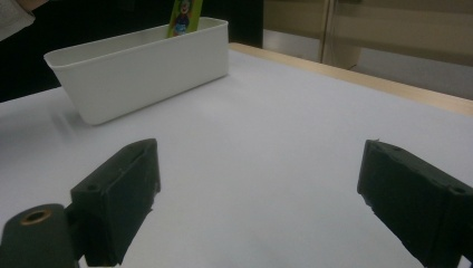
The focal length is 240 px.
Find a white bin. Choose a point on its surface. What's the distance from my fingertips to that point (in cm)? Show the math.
Where the fingertips would meet: at (255, 147), depth: about 11.2 cm
White bin: at (122, 72), depth: about 33.9 cm
Forward = object depth - fingertip depth = 33.9 - 11.2 = 22.7 cm
Right of the fingertips: about -16.9 cm
Down from the fingertips: about -9.3 cm
Straight-line distance = sqrt(forward^2 + right^2 + down^2) = sqrt(22.7^2 + (-16.9)^2 + (-9.3)^2) = 29.8 cm
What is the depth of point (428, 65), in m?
2.024
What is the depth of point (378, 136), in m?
0.292
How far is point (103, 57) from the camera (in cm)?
31.6
